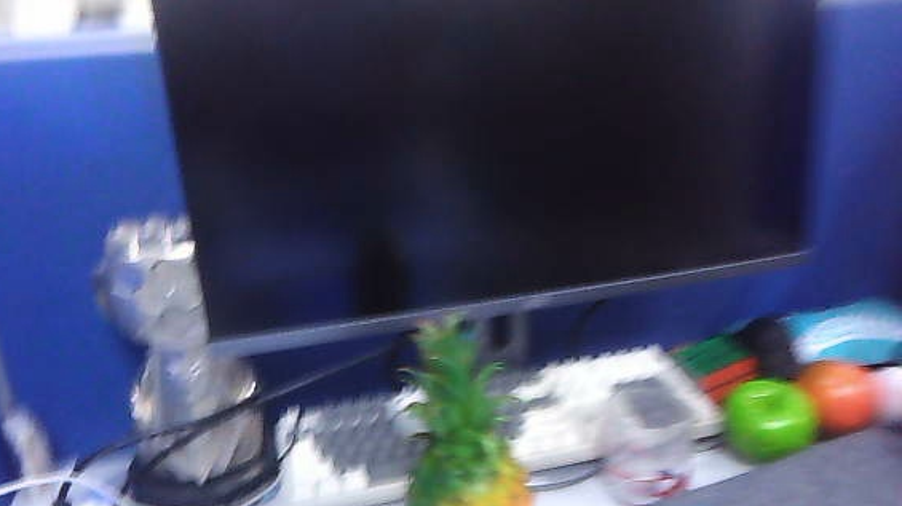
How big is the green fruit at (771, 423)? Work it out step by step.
True span ≈ 7.5 cm
Endpoints: (771, 380), (771, 458)
Apparent span = 458 - 380 = 78 px
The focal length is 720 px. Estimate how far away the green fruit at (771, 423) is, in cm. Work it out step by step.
Depth = focal length * true span / apparent span = 720 * 7.5 / 78 = 69.2 cm
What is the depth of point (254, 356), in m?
0.76
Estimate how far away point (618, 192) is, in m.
0.68
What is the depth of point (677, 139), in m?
0.68
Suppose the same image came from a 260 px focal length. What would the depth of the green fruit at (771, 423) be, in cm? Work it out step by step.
Depth = focal length * true span / apparent span = 260 * 7.5 / 78 = 25.0 cm
